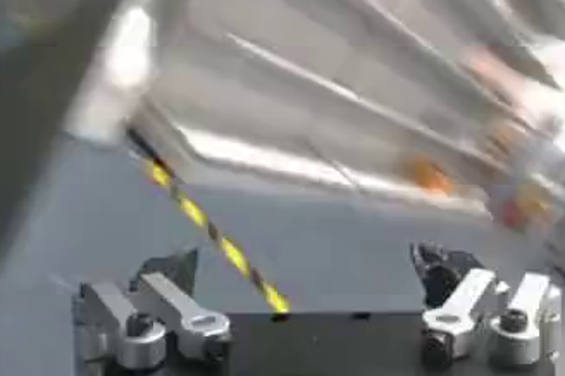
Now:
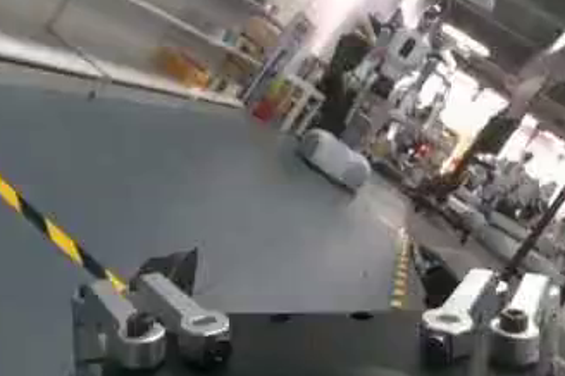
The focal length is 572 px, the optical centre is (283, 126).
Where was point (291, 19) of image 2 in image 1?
[542, 120]
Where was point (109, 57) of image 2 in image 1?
[356, 165]
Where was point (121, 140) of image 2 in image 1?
[374, 251]
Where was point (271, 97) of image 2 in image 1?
[519, 203]
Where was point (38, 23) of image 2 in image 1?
[297, 136]
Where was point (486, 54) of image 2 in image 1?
out of view
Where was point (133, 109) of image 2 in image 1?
[381, 217]
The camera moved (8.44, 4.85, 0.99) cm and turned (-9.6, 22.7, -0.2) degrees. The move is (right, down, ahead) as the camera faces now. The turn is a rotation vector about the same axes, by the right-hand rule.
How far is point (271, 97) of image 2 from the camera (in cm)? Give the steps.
In image 1: (519, 203)
Lens distortion: small
Without the rotation = (519, 203) rotated by (9.6, -22.7, 0.2) degrees = (279, 104)
Parallax in x = 279 - 271 = 8 px, too small to triangulate
Estimated depth ≈ 488.5 cm
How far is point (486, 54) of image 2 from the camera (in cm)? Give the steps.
In image 1: out of view, so can't triangulate
Estimated depth ≈ 724.1 cm
